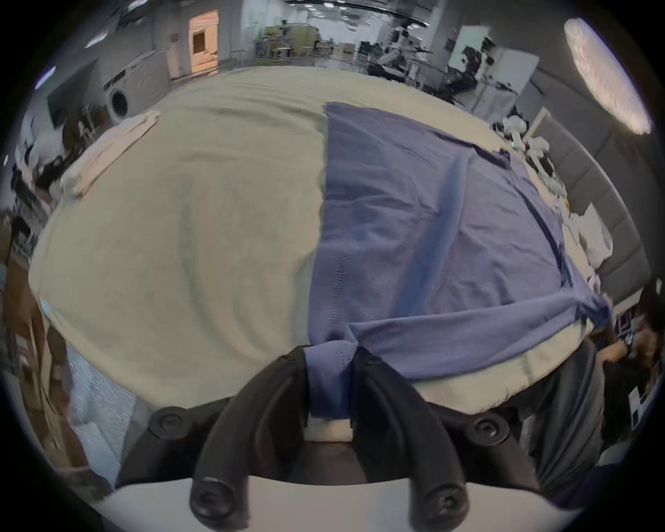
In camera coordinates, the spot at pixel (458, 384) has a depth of 12.3 cm.
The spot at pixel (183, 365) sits 9.4 cm from the camera.
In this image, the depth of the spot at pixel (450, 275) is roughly 15.8 cm.
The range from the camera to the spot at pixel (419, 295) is 14.1 cm.
